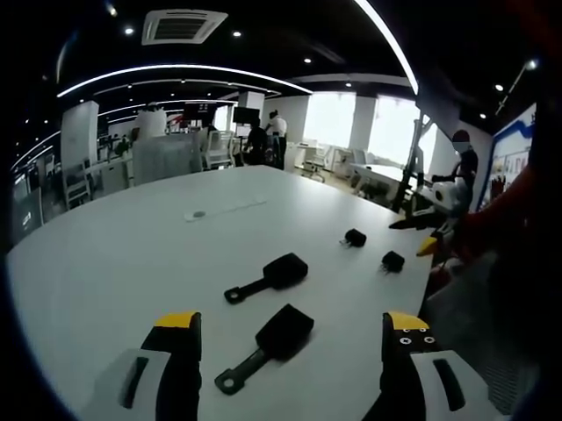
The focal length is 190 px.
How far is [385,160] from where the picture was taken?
393.5cm

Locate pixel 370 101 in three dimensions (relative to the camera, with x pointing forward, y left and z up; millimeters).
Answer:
(3726, -2079, 3176)

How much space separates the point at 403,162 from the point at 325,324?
4.59 meters

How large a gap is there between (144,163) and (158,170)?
0.336 ft

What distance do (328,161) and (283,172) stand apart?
385.7 cm

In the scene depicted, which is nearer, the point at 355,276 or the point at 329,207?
the point at 355,276

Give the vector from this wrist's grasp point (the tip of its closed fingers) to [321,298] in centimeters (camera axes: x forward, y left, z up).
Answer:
(18.8, -5.2, -7.4)

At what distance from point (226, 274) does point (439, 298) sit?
17.05 inches

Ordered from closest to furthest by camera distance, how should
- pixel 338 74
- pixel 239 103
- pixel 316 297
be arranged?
pixel 316 297
pixel 338 74
pixel 239 103

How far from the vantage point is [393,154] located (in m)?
3.77

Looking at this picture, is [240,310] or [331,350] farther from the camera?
[240,310]

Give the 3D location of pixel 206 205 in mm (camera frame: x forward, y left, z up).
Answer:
(586, 284, 60)

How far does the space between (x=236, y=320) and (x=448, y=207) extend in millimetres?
436

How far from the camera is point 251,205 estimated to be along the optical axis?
2.029 feet

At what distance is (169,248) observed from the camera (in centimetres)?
36.2

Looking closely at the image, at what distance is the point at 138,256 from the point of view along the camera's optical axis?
31.6 centimetres

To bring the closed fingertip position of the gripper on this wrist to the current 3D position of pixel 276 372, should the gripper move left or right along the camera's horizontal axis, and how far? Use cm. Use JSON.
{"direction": "left", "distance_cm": 2.1}

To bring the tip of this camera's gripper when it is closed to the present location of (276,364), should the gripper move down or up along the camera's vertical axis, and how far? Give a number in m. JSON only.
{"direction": "down", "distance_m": 0.126}

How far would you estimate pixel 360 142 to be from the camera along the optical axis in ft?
13.87

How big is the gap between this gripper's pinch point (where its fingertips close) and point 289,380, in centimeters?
14.9

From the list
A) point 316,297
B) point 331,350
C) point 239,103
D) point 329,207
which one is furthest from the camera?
point 239,103

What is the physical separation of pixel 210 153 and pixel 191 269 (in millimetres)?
2572

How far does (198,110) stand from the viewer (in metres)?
2.55

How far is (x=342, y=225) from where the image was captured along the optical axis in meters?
0.56

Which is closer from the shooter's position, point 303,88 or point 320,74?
point 320,74

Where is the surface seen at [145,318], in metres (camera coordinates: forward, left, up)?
(0.199, 0.232, -0.153)

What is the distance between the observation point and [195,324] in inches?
3.17
